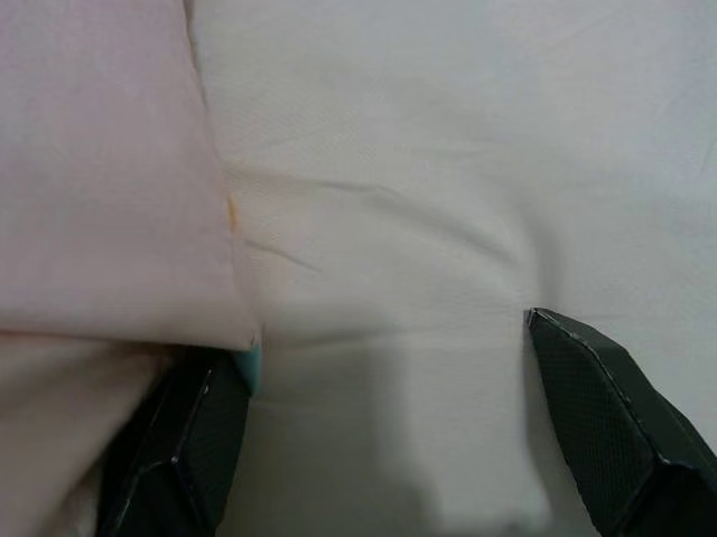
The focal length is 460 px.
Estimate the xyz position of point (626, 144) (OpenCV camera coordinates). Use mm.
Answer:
(64, -28, 108)

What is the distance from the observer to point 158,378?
2.85 inches

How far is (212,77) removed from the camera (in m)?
0.111

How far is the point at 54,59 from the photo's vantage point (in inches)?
2.73

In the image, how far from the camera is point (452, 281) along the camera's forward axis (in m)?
0.105

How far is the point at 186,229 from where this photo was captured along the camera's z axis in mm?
73

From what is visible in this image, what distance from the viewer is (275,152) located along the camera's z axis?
108mm

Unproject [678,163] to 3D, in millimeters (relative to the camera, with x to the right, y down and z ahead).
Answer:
(75, -23, 107)

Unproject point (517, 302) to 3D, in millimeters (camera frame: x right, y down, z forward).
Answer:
(36, 9, 105)

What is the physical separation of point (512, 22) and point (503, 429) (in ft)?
0.316

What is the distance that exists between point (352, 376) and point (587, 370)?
0.047 meters

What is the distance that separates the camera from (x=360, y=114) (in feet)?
0.363

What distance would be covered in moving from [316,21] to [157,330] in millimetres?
84

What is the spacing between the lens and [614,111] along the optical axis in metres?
0.111

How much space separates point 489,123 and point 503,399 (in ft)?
0.212

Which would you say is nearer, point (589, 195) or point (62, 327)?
point (62, 327)

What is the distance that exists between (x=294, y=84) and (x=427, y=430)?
0.087 metres

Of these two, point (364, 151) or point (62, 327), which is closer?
point (62, 327)

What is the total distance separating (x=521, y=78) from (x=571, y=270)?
48 mm

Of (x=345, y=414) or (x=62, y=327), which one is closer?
(x=62, y=327)

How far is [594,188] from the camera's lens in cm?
10.6
